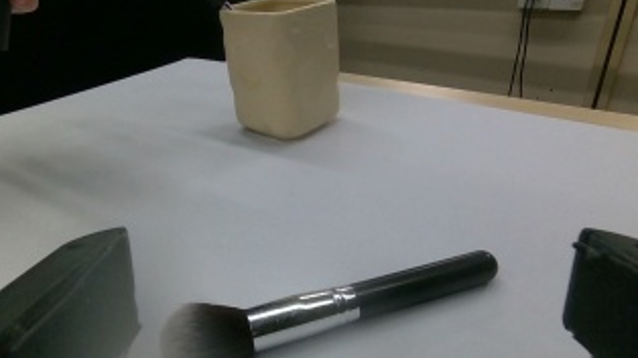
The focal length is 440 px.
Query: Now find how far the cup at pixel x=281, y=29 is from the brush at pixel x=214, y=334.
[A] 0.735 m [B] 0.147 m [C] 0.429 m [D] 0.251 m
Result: D
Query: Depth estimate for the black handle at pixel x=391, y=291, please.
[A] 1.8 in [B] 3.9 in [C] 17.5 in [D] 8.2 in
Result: D
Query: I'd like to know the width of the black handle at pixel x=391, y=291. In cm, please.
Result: 1.5 cm
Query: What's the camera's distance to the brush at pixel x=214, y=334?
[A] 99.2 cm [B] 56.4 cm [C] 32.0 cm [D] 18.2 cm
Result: D
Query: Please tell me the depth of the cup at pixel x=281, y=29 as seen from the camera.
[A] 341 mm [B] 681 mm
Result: A
